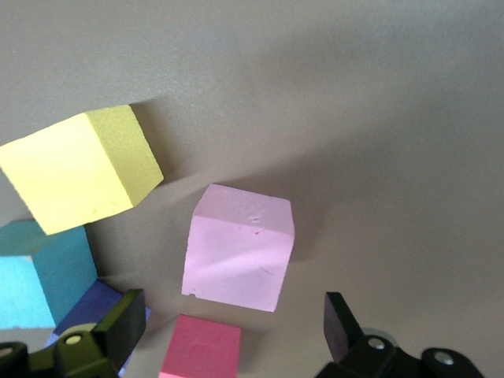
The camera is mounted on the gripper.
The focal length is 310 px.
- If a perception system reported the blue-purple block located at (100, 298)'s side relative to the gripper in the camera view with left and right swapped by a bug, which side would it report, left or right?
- Right.
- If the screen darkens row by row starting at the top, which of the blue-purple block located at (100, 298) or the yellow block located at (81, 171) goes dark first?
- The yellow block.
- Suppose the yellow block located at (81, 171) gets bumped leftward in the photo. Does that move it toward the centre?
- No.
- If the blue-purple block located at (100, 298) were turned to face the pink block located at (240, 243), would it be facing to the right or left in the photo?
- Right.
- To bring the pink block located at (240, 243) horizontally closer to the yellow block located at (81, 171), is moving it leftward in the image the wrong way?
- No.
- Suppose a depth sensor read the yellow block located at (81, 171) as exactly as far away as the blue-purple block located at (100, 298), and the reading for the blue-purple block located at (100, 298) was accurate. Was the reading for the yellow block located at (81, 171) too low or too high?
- Too high.
